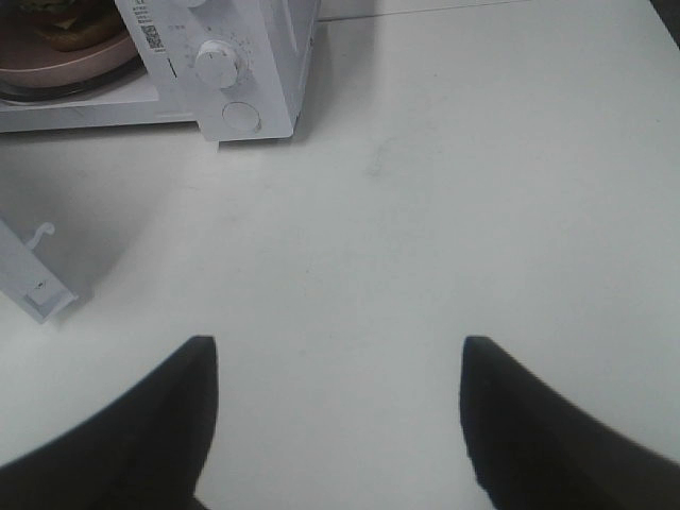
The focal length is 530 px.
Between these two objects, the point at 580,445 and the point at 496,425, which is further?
the point at 496,425

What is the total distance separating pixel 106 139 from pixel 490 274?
17.38 inches

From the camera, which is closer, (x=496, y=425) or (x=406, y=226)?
(x=496, y=425)

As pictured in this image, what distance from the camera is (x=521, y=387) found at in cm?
9.4

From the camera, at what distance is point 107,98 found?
1.844 feet

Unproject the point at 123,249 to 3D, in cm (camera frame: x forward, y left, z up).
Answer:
(48.6, 19.7, -1.3)

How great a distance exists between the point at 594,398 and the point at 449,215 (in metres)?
0.183

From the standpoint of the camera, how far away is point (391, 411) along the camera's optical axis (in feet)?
1.169

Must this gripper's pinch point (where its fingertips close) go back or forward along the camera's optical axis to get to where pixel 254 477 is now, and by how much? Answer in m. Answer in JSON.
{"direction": "forward", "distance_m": 0.221}

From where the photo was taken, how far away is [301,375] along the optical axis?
0.382 meters

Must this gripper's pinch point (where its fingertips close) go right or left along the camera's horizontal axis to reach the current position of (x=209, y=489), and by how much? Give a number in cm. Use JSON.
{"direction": "left", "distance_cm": 8.3}

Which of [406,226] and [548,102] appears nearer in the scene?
[406,226]

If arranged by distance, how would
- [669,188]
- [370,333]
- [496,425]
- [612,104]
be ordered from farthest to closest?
[612,104] > [669,188] > [370,333] > [496,425]

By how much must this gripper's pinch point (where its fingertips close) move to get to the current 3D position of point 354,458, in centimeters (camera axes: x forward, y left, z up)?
(21.9, -0.9, -11.2)

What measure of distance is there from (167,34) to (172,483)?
1.423 ft

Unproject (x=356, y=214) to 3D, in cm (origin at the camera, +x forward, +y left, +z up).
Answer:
(47.8, -1.5, 1.8)

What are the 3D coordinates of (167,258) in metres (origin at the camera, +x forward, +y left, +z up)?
(0.471, 0.153, -0.022)

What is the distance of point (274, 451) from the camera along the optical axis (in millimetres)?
350

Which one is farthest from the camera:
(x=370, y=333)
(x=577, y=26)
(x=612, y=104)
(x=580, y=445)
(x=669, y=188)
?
(x=577, y=26)

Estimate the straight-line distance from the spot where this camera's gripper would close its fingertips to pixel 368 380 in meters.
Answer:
0.263

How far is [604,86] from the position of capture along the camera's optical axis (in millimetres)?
550

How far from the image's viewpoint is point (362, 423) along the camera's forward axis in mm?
354

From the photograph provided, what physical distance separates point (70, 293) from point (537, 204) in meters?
0.399

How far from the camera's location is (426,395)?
14.19 inches

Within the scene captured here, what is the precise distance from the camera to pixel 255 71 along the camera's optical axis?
473 millimetres

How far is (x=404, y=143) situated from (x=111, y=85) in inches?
12.62

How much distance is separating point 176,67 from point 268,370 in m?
0.278
